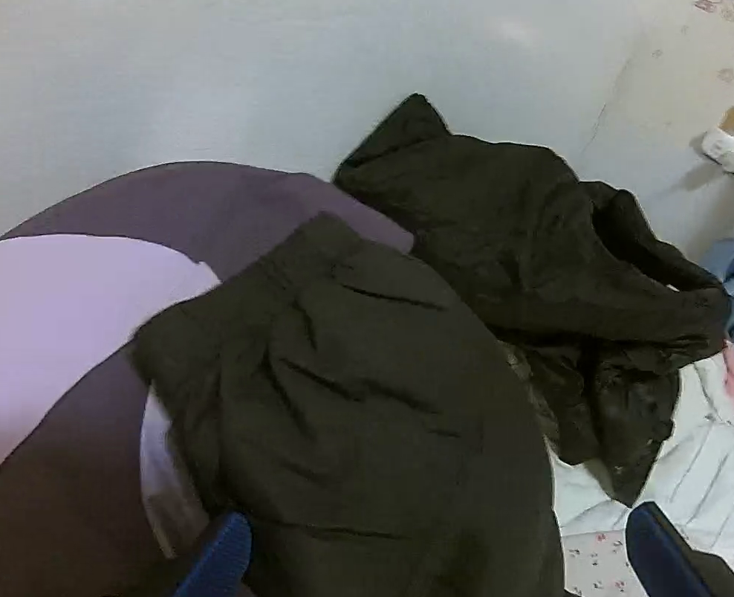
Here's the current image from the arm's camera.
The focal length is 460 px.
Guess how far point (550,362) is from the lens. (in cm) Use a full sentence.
Point (550,362) appears at a camera distance of 46.9cm.

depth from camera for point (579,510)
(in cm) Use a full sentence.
The depth of point (579,510) is 43.7cm.

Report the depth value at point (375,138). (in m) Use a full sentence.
In camera coordinates, point (375,138) has a depth of 0.484m.

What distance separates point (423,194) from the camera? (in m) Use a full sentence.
The estimated depth of point (423,194) from the camera is 0.452m.

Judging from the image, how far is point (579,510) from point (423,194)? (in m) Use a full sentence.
Measured point to point, point (579,510) and point (423,194) are 0.387m apart.

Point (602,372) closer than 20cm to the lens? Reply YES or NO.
NO

